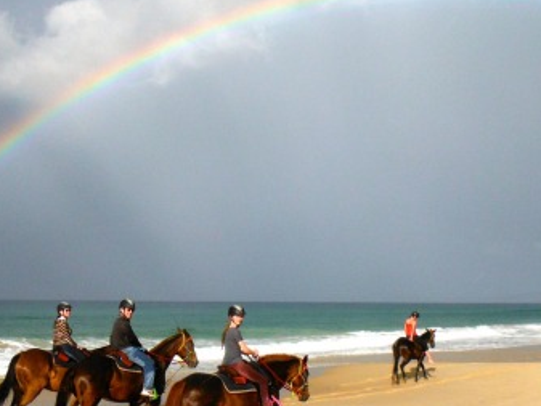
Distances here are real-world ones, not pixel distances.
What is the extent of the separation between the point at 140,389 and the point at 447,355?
944 inches

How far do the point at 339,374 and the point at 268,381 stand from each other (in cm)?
1450

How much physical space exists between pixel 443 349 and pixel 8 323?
62.1 meters

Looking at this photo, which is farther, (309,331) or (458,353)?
(309,331)

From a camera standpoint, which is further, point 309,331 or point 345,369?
point 309,331

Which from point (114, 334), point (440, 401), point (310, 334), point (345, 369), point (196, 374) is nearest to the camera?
point (196, 374)

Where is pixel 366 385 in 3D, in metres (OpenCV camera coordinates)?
(3.08, 5.85, 19.62)

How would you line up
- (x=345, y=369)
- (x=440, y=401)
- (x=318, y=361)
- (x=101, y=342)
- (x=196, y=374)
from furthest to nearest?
(x=101, y=342)
(x=318, y=361)
(x=345, y=369)
(x=440, y=401)
(x=196, y=374)

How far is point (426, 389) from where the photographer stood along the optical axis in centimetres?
1765

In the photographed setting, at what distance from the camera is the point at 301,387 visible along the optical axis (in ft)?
30.1

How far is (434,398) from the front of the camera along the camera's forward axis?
15.6 m

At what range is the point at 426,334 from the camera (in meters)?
20.6

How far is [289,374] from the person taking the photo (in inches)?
364

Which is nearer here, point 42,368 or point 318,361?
point 42,368

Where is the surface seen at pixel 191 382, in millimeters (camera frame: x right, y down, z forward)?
(-1051, 2431, 8433)

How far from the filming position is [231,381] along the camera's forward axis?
8689mm

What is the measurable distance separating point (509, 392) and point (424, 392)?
2.34 m

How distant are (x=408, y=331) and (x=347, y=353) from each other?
46.8 ft

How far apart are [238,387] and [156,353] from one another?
322 centimetres

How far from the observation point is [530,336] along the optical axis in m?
50.3

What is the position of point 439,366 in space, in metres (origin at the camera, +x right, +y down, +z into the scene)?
(6.69, 6.52, 24.28)

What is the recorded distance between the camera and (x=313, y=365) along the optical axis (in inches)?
1073

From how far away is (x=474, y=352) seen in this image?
1314 inches
